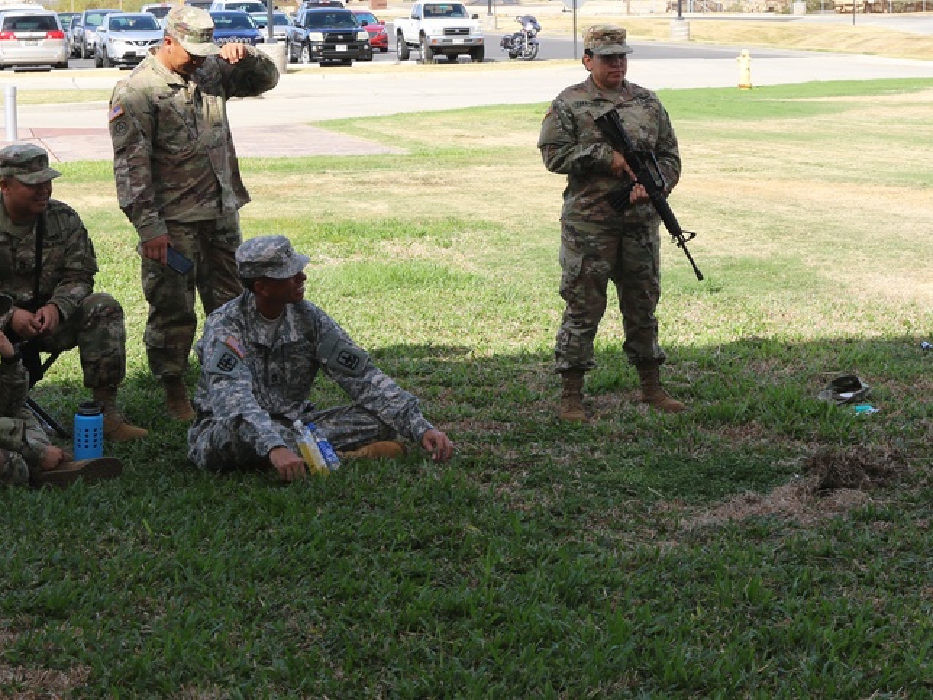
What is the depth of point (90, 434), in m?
6.730
